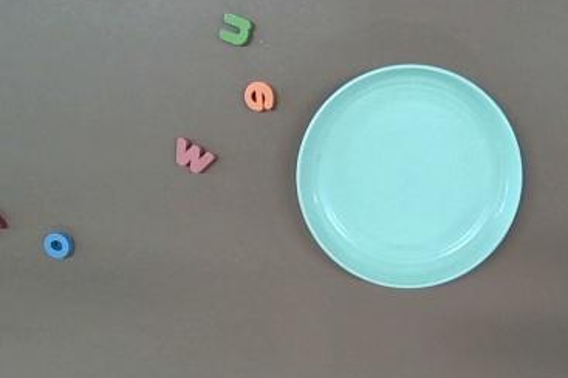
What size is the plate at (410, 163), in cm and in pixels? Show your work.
True span: about 19.8 cm
Opposite edges: (297, 176), (522, 176)
Span in pixels = 522 - 297 = 225 px
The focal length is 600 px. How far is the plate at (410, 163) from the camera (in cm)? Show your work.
Distance = focal length * true span / span in pixels = 600 * 19.8 / 225 = 52.8 cm
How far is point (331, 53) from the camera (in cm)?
52.7
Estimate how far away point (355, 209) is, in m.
0.557
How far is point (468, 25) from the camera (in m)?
0.516
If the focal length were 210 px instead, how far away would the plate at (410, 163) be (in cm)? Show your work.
Distance = focal length * true span / span in pixels = 210 * 19.8 / 225 = 18.5 cm
